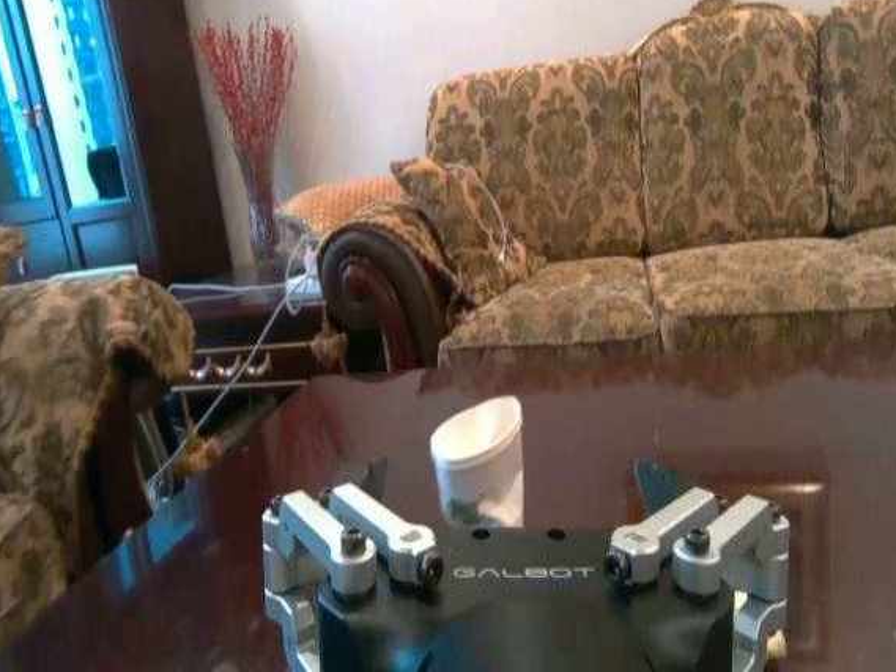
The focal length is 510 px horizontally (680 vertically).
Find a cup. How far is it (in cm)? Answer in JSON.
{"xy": [481, 460], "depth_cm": 36.1}
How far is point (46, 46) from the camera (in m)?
2.01
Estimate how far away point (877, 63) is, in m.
1.44
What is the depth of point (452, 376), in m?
0.80
